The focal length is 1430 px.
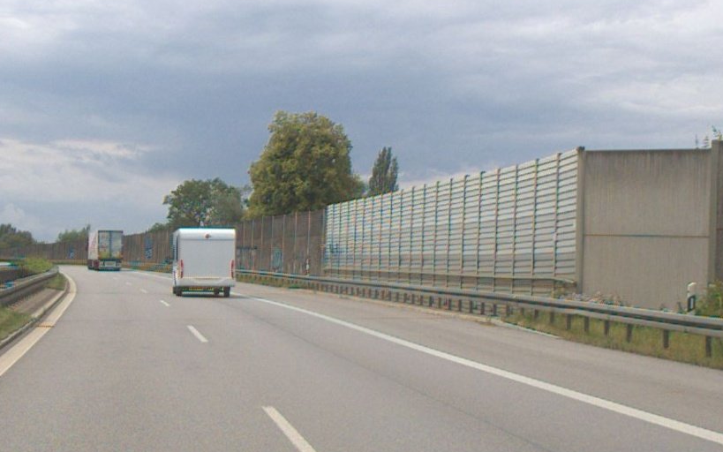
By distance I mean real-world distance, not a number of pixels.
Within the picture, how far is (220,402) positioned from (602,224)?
21749mm

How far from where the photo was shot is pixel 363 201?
66.5 meters

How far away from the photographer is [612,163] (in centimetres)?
3619

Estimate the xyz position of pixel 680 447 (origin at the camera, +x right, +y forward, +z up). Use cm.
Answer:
(276, 1286, -184)

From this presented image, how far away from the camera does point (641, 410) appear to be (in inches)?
631

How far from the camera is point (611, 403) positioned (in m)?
16.8

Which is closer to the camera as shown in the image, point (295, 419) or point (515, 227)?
point (295, 419)

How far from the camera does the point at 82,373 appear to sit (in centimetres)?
1906

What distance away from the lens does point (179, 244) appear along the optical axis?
59351 millimetres

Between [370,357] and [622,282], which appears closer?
[370,357]

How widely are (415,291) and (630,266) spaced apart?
13867 mm

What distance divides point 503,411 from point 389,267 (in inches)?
1747

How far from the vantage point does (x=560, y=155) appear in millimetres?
38346

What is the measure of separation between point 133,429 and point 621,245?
2451 cm

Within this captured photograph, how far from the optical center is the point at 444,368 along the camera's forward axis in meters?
21.7

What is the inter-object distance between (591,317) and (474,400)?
1900 cm

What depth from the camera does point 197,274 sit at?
55.5 meters

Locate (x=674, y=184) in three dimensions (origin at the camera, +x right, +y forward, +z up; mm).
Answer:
(7465, 35552, 952)

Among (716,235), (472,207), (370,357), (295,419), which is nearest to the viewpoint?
(295,419)

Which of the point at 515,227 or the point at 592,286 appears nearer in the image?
the point at 592,286

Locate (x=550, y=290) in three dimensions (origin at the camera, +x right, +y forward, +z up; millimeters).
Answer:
(4857, 37898, -1614)

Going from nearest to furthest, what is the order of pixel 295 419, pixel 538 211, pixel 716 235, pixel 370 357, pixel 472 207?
pixel 295 419, pixel 370 357, pixel 716 235, pixel 538 211, pixel 472 207

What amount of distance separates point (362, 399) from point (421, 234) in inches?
1498
